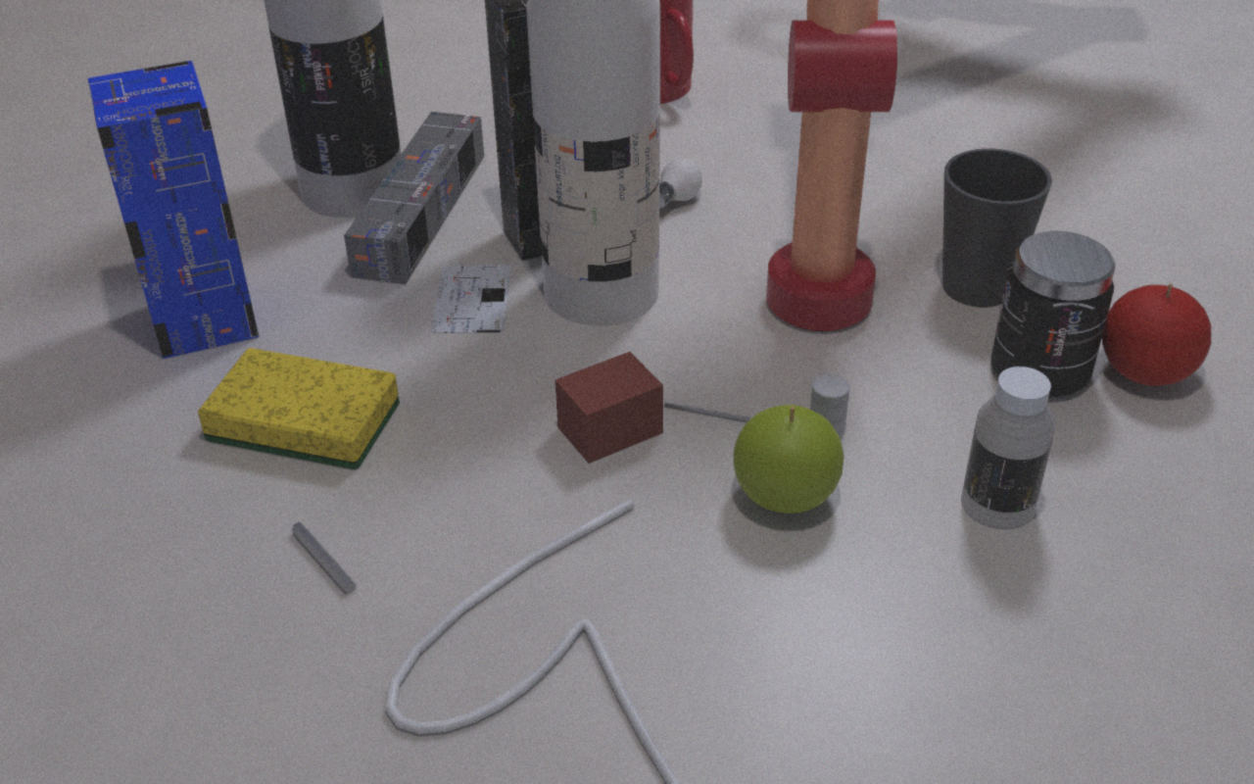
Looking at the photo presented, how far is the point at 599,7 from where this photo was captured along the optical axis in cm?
88.8

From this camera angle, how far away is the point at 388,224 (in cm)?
107.5

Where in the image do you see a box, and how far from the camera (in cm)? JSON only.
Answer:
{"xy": [174, 206], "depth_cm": 94.7}

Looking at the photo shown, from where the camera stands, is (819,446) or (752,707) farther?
(819,446)

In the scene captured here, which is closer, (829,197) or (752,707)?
(752,707)

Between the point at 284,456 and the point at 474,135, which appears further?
the point at 474,135

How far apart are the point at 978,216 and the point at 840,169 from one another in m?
0.11

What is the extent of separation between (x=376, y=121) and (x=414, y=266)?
4.89 inches

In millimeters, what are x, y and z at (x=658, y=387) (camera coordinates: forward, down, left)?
(919, -3, -21)

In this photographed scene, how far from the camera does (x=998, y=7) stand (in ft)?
4.75

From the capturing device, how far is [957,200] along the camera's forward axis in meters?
1.00

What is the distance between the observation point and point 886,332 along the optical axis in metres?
1.03

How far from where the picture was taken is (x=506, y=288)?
107.7 centimetres

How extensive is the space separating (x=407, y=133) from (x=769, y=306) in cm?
40.9

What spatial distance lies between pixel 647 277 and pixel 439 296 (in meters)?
0.16

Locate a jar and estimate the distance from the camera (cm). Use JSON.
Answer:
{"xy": [1055, 309], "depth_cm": 91.7}

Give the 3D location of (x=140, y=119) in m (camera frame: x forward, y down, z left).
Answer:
(0.902, -0.175, 0.312)

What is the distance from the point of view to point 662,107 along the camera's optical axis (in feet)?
4.25

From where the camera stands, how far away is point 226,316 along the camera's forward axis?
1.01 meters
